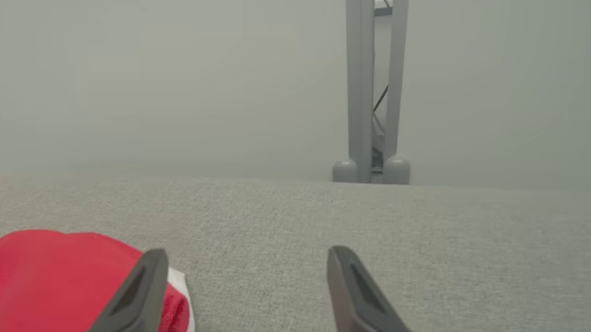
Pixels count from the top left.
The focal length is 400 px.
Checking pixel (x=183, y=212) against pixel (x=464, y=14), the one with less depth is pixel (x=183, y=212).
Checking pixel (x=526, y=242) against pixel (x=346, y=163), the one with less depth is pixel (x=526, y=242).
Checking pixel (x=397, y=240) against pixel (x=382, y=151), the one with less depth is pixel (x=397, y=240).
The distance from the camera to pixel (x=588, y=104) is 52.4 cm.
